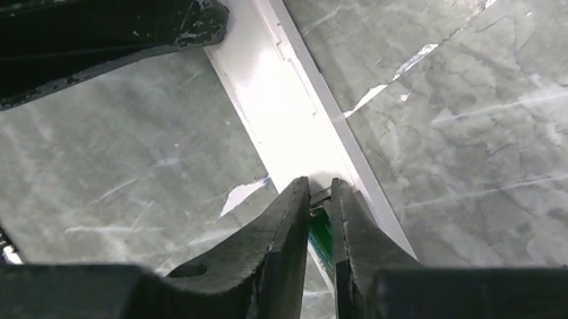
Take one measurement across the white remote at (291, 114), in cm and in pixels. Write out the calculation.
Actual size ≈ 3.3 cm
Edge pixels: (249, 136), (332, 94)
Size in the image = √((332 − 249)² + (136 − 94)²) = 93 px
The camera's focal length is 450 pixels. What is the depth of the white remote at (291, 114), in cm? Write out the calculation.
Depth = focal length × actual size ÷ size in the image = 450 × 3.3 ÷ 93 = 16.0 cm
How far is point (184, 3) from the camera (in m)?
0.130
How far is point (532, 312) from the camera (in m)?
0.032
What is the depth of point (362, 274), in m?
0.073
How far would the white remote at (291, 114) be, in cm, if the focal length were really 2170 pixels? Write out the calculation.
Depth = focal length × actual size ÷ size in the image = 2170 × 3.3 ÷ 93 = 77.0 cm
